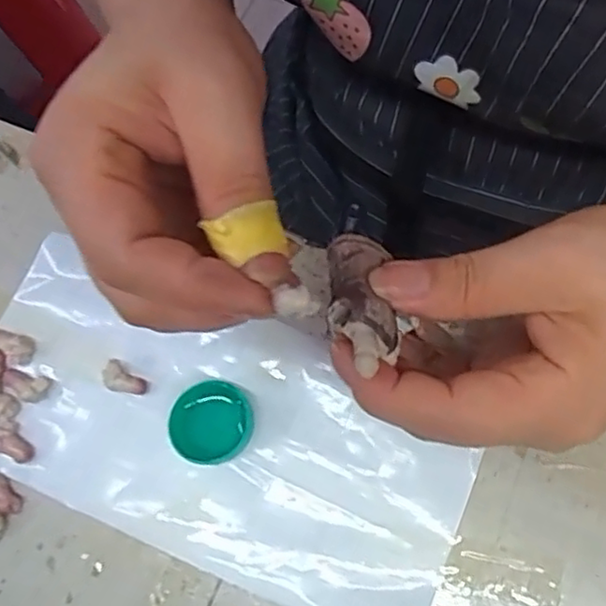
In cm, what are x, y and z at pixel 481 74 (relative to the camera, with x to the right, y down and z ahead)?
(8.3, -10.6, 28.2)

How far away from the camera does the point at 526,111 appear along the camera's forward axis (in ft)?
0.898

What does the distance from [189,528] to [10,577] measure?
0.226 ft

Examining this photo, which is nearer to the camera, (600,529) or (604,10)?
(604,10)

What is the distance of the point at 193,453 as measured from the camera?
0.272 meters

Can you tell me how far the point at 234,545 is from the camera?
269 millimetres

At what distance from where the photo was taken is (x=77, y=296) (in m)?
0.306

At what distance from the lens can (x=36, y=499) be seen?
11.17 inches

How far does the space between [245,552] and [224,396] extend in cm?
6.0

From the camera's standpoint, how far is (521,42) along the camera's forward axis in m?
0.236

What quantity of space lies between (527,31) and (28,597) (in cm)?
28.8

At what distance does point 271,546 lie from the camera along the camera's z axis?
0.268m

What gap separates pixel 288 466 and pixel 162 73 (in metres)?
0.163

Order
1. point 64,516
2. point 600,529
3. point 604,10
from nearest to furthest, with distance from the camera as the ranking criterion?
point 604,10, point 600,529, point 64,516

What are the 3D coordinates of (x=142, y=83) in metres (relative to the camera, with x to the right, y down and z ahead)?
(-0.045, -0.064, 0.188)

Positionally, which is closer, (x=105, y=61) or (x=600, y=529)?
(x=105, y=61)

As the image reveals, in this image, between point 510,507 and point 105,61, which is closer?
point 105,61

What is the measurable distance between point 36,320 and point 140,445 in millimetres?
75

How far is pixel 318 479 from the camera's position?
0.274m

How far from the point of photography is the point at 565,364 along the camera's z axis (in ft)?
0.595

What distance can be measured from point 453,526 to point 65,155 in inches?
7.75

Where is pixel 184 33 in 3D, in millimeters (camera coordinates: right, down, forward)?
(-36, -84, 199)

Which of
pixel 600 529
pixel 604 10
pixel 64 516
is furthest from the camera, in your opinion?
pixel 64 516
